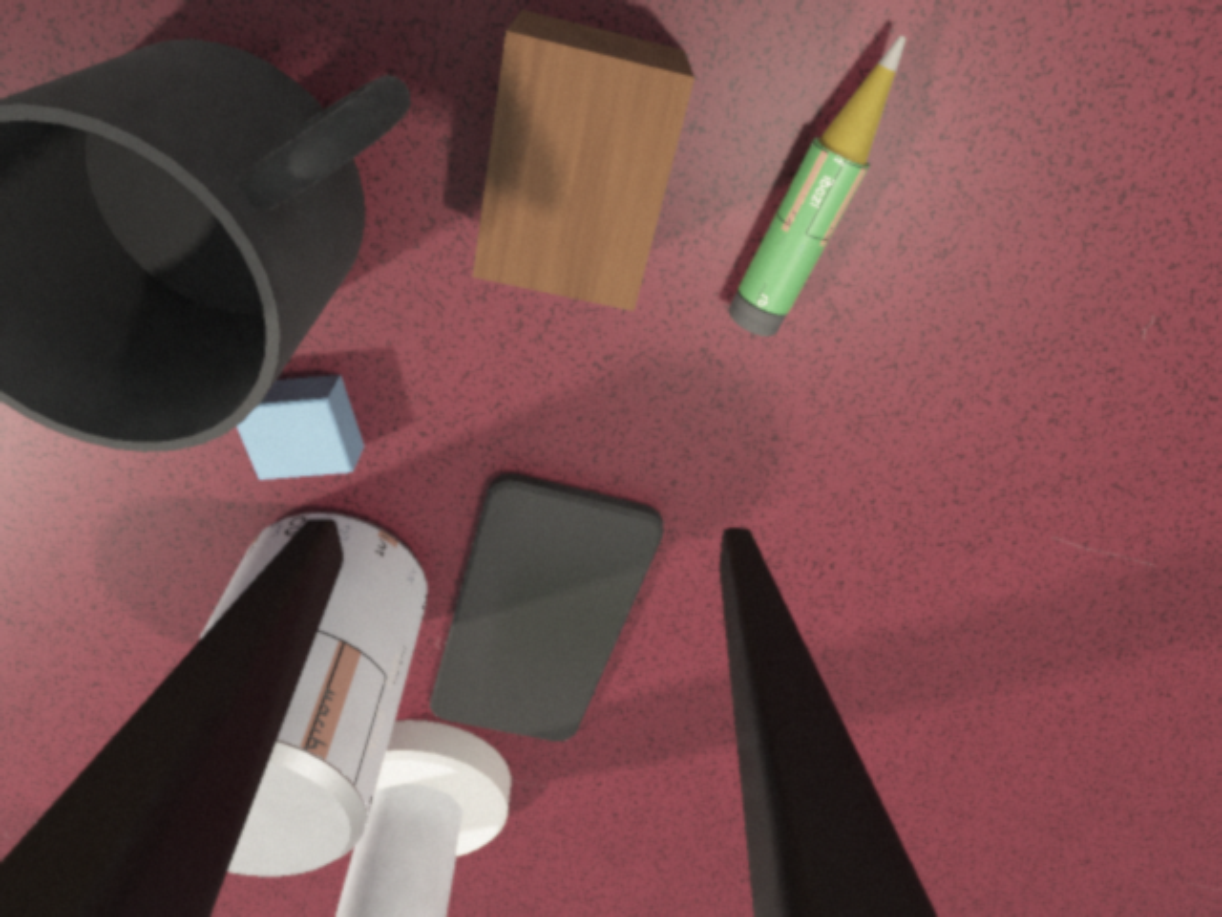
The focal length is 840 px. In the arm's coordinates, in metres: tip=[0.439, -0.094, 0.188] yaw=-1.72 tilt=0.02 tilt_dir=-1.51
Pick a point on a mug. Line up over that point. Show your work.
Mug: pixel (149, 260)
Where the gripper would land: (564, 284)
Offset right in the picture ≈ -0.134 m
Offset up in the picture ≈ -0.008 m (as if seen from straight overhead; perspective puts the point's pixel above the landing spot)
Picture right, in the arm's axes = (cos(yaw), sin(yaw)) = (cos(-1.72), sin(-1.72)) = (-0.149, -0.989)
Picture up, in the arm's axes = (-sin(yaw), cos(yaw)) = (0.989, -0.149)
Move = offset right × picture right + offset up × picture up = -0.134 × (-0.149, -0.989) + (-0.008) × (0.989, -0.149) = (0.012, 0.134) m
Target = tip + move = (0.439, -0.094) + (0.012, 0.134) = (0.451, 0.040) m
Distance to move = √(0.012² + 0.134²) = 0.135 m
Already lined up (within 0.02 m)? 0.135 ≥ 0.02, so no
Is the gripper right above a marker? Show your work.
Marker: pixel (814, 205)
Where the gripper would land: (564, 284)
Offset right in the picture ≈ 0.071 m
Offset up in the picture ≈ 0.016 m
Picture right, in the arm's axes = (cos(yaw), sin(yaw)) = (cos(-1.72), sin(-1.72)) = (-0.149, -0.989)
Picture up, in the arm's axes = (-sin(yaw), cos(yaw)) = (0.989, -0.149)
Move = offset right × picture right + offset up × picture up = 0.071 × (-0.149, -0.989) + 0.016 × (0.989, -0.149) = (0.005, -0.073) m
Target = tip + move = (0.439, -0.094) + (0.005, -0.073) = (0.444, -0.167) m
Distance to move = √(0.005² + (-0.073)²) = 0.073 m
Lined up (within 0.02 m)? 0.073 ≥ 0.02, so no
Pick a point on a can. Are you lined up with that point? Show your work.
Can: pixel (333, 700)
Where the gripper would land: (564, 284)
Offset right in the picture ≈ -0.074 m
Offset up in the picture ≈ -0.121 m
Picture right, in the arm's axes = (cos(yaw), sin(yaw)) = (cos(-1.72), sin(-1.72)) = (-0.149, -0.989)
Picture up, in the arm's axes = (-sin(yaw), cos(yaw)) = (0.989, -0.149)
Move = offset right × picture right + offset up × picture up = -0.074 × (-0.149, -0.989) + (-0.121) × (0.989, -0.149) = (-0.109, 0.091) m
Target = tip + move = (0.439, -0.094) + (-0.109, 0.091) = (0.330, -0.003) m
Distance to move = √((-0.109)² + 0.091²) = 0.142 m
Lined up (within 0.02 m)? 0.142 ≥ 0.02, so no
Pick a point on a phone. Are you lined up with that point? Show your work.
Phone: pixel (541, 606)
Where the gripper would land: (564, 284)
Offset right in the picture ≈ -0.015 m
Offset up in the picture ≈ -0.156 m
Picture right, in the arm's axes = (cos(yaw), sin(yaw)) = (cos(-1.72), sin(-1.72)) = (-0.149, -0.989)
Picture up, in the arm's axes = (-sin(yaw), cos(yaw)) = (0.989, -0.149)
Move = offset right × picture right + offset up × picture up = -0.015 × (-0.149, -0.989) + (-0.156) × (0.989, -0.149) = (-0.152, 0.038) m
Target = tip + move = (0.439, -0.094) + (-0.152, 0.038) = (0.287, -0.056) m
Distance to move = √((-0.152)² + 0.038²) = 0.157 m
Lined up (within 0.02 m)? 0.157 ≥ 0.02, so no
